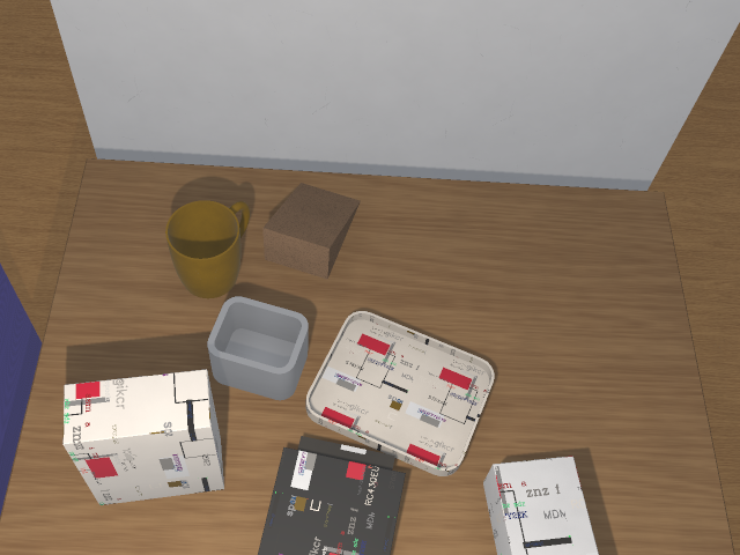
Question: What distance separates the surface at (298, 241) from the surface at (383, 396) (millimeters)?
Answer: Approximately 196 mm.

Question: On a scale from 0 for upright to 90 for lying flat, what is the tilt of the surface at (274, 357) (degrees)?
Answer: Approximately 90 degrees.

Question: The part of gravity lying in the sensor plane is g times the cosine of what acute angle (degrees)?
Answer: Approximately 58 degrees.

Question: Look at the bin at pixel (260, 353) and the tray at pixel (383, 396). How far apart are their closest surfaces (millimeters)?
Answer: Approximately 17 mm.

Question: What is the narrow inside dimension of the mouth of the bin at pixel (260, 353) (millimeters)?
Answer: Approximately 61 mm.

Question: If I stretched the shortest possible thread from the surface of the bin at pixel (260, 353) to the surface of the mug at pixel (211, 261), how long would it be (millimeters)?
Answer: Approximately 37 mm.

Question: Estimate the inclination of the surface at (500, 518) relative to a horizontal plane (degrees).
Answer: Approximately 88 degrees.

